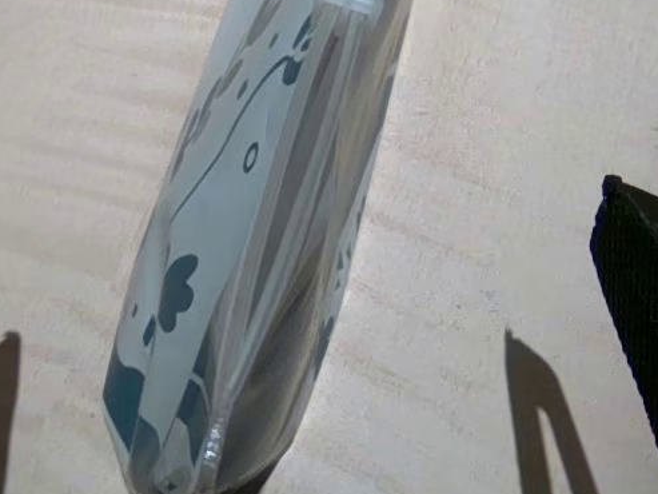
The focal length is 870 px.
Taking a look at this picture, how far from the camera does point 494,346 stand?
0.18 metres

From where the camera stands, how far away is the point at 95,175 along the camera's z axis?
0.612 feet

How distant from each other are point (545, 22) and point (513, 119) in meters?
0.03

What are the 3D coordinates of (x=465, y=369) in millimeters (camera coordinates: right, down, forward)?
(25, 24, 177)

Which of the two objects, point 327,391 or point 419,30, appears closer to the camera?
point 327,391

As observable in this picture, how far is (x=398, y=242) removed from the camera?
187 mm

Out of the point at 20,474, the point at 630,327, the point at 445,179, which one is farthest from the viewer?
the point at 445,179

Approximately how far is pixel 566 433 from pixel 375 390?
0.04m

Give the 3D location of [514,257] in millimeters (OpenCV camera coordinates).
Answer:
(37, 2, 190)

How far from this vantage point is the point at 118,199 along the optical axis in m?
0.18

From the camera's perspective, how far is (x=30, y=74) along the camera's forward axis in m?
0.20

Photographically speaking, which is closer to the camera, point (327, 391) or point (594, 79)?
point (327, 391)

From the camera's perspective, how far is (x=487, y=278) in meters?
0.19

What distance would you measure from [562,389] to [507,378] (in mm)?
11

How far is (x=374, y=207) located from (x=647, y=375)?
8.5 cm

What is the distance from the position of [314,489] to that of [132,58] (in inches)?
4.20

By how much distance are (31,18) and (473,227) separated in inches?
4.54

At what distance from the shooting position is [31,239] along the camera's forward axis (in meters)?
0.18

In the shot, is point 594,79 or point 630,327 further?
point 594,79

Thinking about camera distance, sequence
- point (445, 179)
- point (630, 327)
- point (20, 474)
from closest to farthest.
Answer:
point (630, 327)
point (20, 474)
point (445, 179)

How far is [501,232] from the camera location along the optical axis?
0.19 meters

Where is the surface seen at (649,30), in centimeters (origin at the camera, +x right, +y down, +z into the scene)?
(7.5, -5.2, 22.2)

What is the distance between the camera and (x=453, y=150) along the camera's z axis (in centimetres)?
19.9
